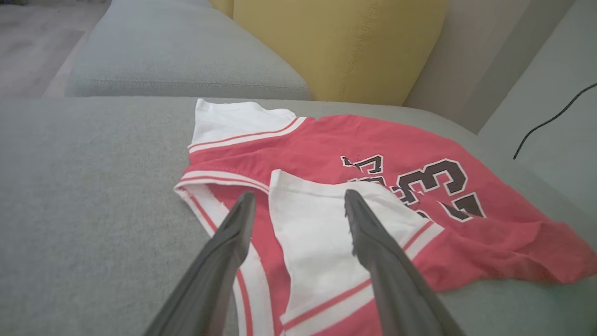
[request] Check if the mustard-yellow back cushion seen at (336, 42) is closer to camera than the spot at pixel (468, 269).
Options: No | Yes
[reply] No
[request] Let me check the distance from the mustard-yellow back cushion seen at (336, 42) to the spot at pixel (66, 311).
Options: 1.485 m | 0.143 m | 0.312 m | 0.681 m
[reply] 0.681 m
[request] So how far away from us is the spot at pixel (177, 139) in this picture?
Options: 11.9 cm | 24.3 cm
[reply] 24.3 cm
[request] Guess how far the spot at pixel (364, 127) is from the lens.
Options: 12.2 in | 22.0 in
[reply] 12.2 in
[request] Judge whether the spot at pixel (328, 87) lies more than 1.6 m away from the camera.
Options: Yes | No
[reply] No
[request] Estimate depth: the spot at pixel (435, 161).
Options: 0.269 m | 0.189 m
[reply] 0.269 m
